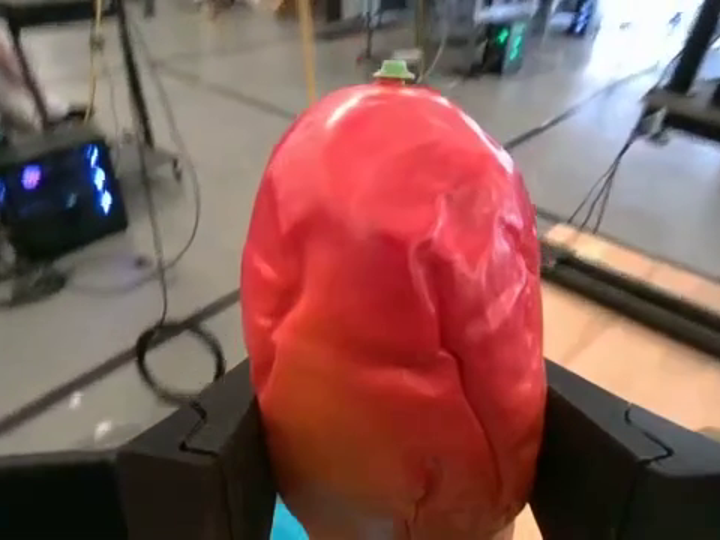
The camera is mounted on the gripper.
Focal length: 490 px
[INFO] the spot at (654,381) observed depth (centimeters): 57.4
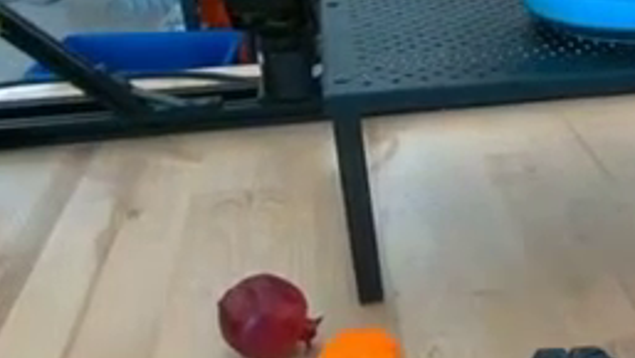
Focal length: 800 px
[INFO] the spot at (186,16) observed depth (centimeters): 284.8
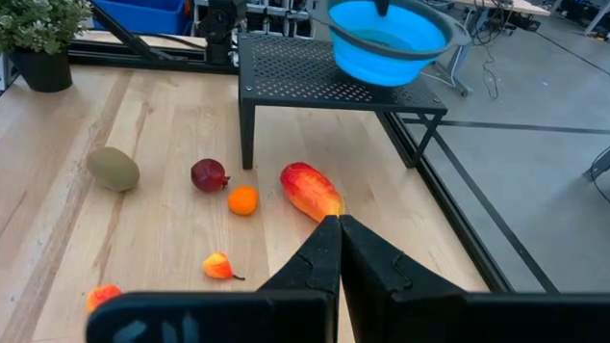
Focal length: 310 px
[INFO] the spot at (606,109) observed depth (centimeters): 322.5
